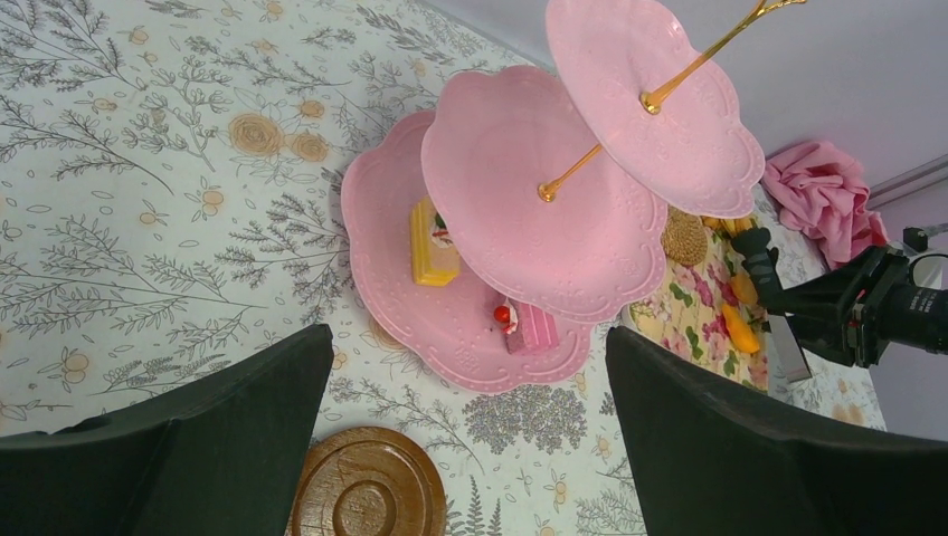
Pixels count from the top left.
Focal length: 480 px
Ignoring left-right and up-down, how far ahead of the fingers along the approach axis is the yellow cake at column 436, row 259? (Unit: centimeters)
16.1 cm.
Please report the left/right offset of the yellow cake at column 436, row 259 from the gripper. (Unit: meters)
0.029 m left.
